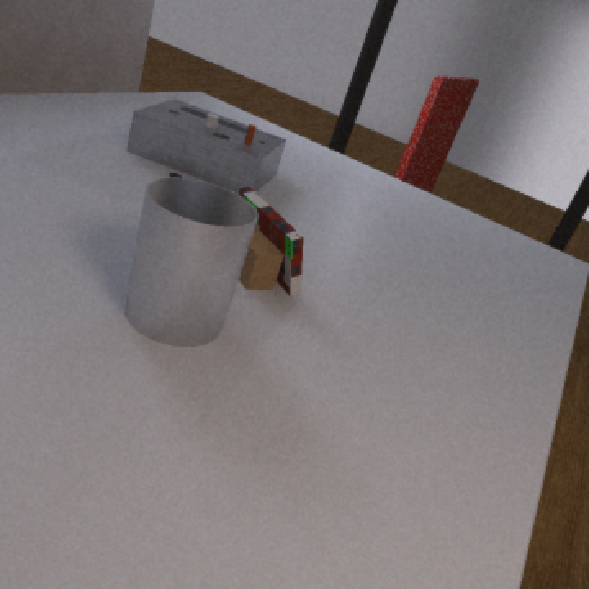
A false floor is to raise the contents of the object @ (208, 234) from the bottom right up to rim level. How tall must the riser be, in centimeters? 12 cm
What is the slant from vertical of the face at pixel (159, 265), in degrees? 1°
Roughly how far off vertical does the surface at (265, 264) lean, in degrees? 1°
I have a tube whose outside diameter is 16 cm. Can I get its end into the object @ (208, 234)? no
